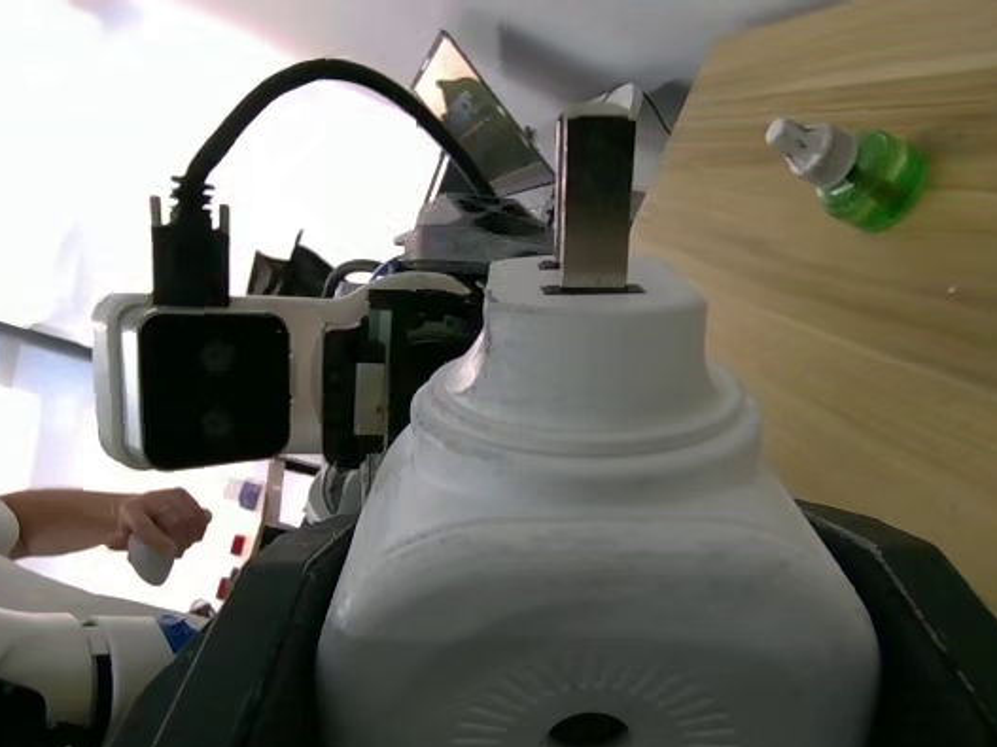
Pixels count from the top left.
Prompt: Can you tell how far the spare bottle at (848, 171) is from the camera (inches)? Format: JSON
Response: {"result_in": 14.6}

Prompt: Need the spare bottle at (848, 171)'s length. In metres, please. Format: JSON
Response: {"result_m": 0.082}

